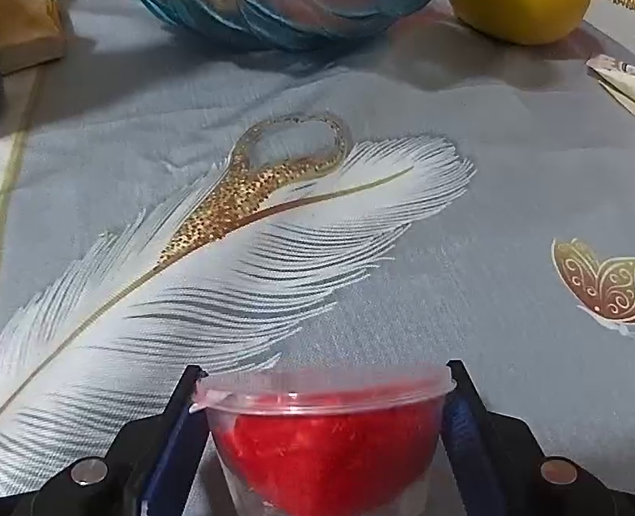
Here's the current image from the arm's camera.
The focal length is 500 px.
Tell me: pixel (14, 40) or the feather-print tablecloth @ (487, 233), which is nearer the camera?
The feather-print tablecloth @ (487, 233)

What's the as-the-crow-flies distance from the feather-print tablecloth @ (487, 233) to pixel (34, 424) in millimetres? Roughly is fine. Write numbers in words.
One hundred seventy-seven millimetres

So which is further, pixel (34, 424) or pixel (504, 457)?
Pixel (34, 424)

Estimate the real-world distance between pixel (14, 40) and pixel (504, 457). I need it in millimetres. Roughly is fine. Write numbers in words.
Three hundred nineteen millimetres

Guess how far pixel (572, 494) is from the lens. I need it in millimetres. Roughly is fine. Write numbers in words.
Sixty-seven millimetres

If I'm looking through this camera, how far away is pixel (81, 492) in millimetres? Roughly is fine. Write numbers in words.
Sixty-eight millimetres

What's the depth to pixel (222, 201) in millimetres? Roughly is fine. Write numbers in words.
One hundred eighty-five millimetres

